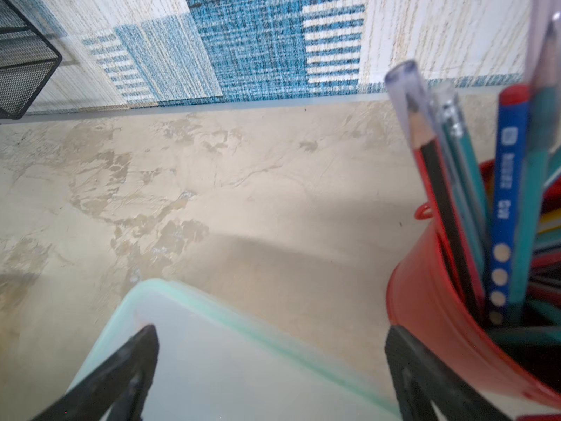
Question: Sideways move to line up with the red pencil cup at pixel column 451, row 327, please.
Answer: About 7.4 cm to the right.

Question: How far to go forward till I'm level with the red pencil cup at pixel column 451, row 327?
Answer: 0.6 cm along the approach axis.

